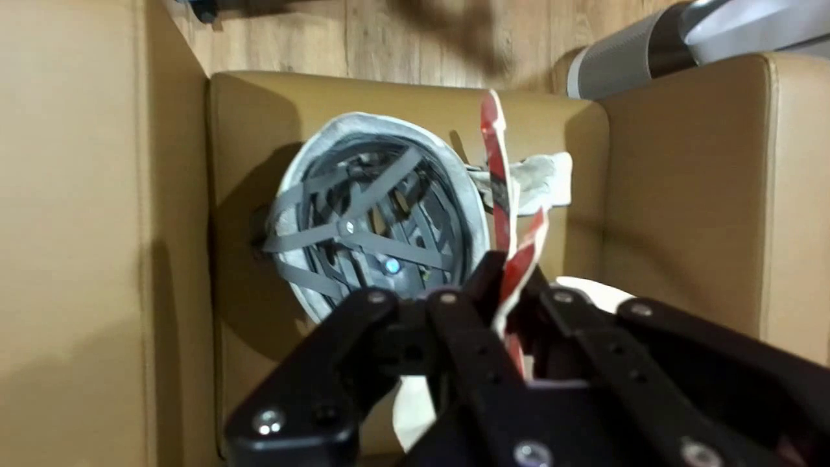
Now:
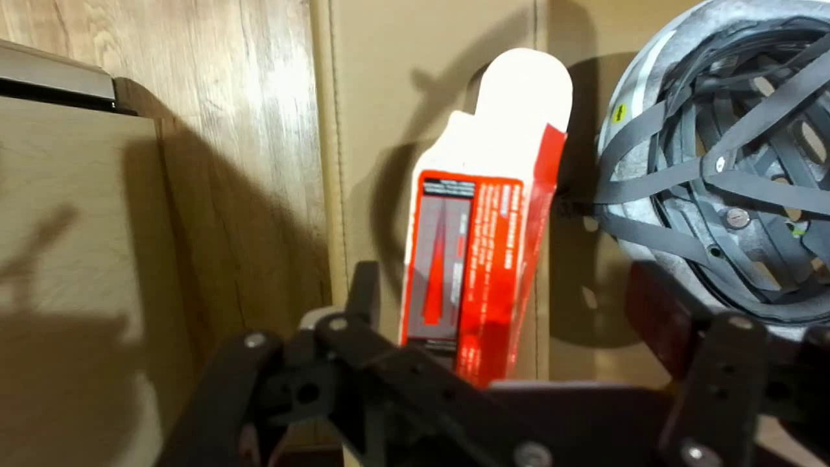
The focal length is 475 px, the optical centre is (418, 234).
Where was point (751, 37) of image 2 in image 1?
[360, 144]
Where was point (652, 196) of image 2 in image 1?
[305, 248]
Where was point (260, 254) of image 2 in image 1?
hidden
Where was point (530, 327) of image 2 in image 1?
[134, 336]
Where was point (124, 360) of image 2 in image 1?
out of view
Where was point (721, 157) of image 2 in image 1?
[348, 222]
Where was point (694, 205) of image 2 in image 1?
[364, 256]
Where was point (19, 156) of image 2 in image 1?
out of view
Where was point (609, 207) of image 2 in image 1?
[278, 255]
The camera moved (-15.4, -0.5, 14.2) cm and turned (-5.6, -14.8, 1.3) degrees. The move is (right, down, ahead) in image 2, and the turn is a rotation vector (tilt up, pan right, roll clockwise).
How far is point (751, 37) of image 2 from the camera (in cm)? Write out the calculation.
Match in image 1: (360, 144)
Lens distortion: small
Corrected for the turn = (360, 144) rotated by (5.6, 14.8, -1.3) degrees = (481, 94)
Parallax in x = 481 - 751 = -270 px
Pixels from centre = 481 - 418 = 63 px
Depth = (focal length * move right - pixels from centre * move ahead) / parallax = (475 * (-15.4) - 63 * 14.2) / (-270) = (-7315 - 894.6) / (-270) = -8209.6 / (-270) = 30.4 cm
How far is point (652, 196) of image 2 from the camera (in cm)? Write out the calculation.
Match in image 1: (305, 248)
Lens distortion: small
Corrected for the turn = (305, 248) rotated by (5.6, 14.8, -1.3) degrees = (430, 203)
Parallax in x = 430 - 652 = -222 px
Pixels from centre = 430 - 418 = 12 px
Depth = (focal length * move right - pixels from centre * move ahead) / parallax = (475 * (-15.4) - 12 * 14.2) / (-222) = (-7315 - 170.4) / (-222) = -7485.4 / (-222) = 33.7 cm
